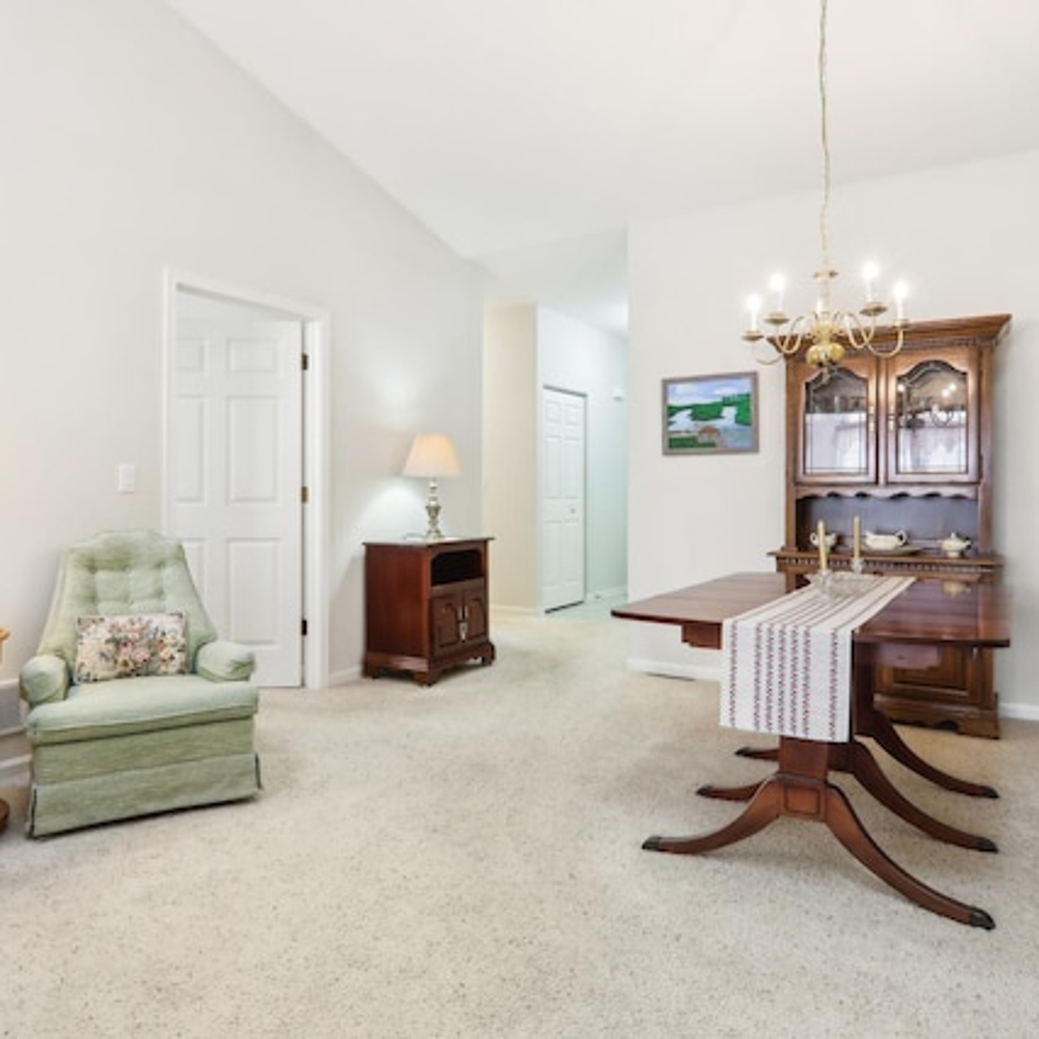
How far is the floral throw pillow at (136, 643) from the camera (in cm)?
294.1
